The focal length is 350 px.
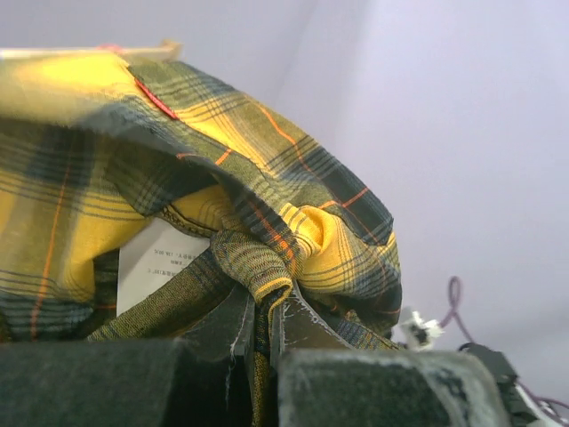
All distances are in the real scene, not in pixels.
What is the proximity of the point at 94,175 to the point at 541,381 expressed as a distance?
97.7 centimetres

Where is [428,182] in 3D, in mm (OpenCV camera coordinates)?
(326, -79, 808)

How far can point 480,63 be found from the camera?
698 mm

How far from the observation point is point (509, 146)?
2.304 feet

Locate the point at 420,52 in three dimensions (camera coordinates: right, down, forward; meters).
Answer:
(0.288, -0.361, 0.753)

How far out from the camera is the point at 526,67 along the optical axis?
2.164ft

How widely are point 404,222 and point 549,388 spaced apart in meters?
0.479

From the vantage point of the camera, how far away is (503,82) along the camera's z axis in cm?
68.3

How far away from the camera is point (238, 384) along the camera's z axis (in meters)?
0.060

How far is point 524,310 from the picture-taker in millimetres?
758

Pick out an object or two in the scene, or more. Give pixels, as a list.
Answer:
- shirt (267,169)

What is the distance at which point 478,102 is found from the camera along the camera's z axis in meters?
0.714

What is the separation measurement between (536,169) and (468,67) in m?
0.250

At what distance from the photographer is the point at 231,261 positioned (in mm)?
120

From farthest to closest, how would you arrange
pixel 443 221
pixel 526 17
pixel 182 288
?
pixel 443 221
pixel 526 17
pixel 182 288

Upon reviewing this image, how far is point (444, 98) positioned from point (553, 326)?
544 millimetres

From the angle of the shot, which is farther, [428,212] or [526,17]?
[428,212]

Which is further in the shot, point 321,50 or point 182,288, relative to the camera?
point 321,50
